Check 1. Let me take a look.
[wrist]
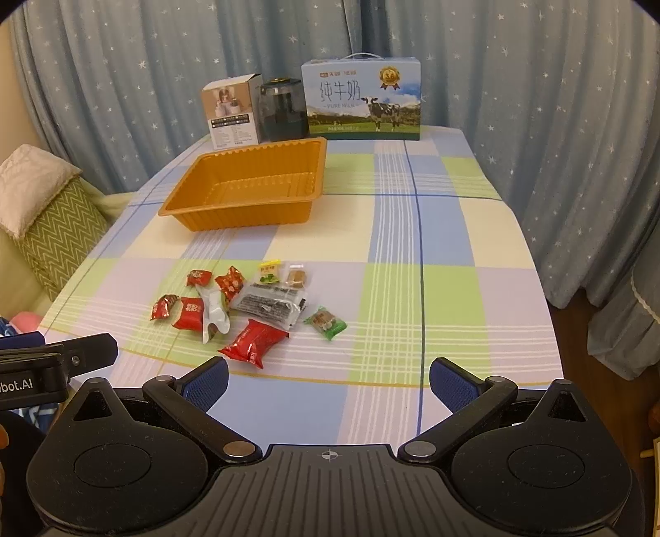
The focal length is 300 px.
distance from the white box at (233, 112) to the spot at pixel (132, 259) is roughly 18 inches
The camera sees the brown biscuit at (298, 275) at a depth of 15 inches.
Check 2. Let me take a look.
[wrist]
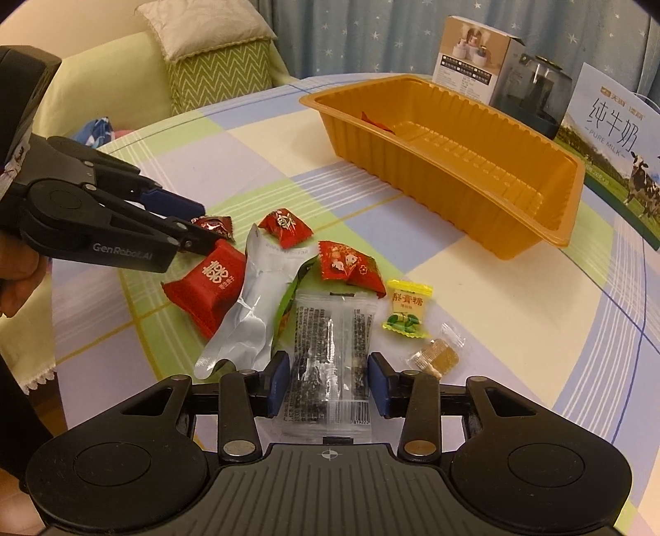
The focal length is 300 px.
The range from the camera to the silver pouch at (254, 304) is 6 inches.
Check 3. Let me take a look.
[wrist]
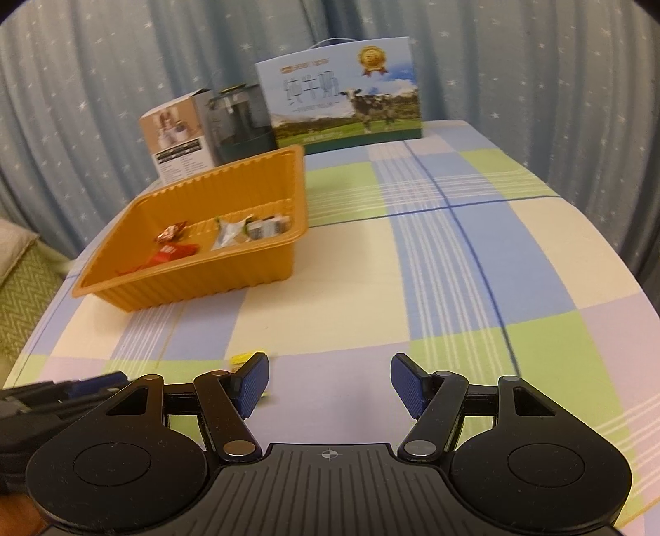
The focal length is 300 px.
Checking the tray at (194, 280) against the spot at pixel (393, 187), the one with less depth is the tray at (194, 280).
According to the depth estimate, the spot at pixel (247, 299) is 11 inches from the camera.
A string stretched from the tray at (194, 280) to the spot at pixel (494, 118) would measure 32 inches.
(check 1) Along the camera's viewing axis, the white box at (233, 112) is 27 inches out.
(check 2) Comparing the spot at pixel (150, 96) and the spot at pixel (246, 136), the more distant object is the spot at pixel (150, 96).
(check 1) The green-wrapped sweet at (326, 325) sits 13 inches from the camera.
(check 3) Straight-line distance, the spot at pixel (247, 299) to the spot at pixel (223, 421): 9 inches.
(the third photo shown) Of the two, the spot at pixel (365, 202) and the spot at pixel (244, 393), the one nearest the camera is the spot at pixel (244, 393).
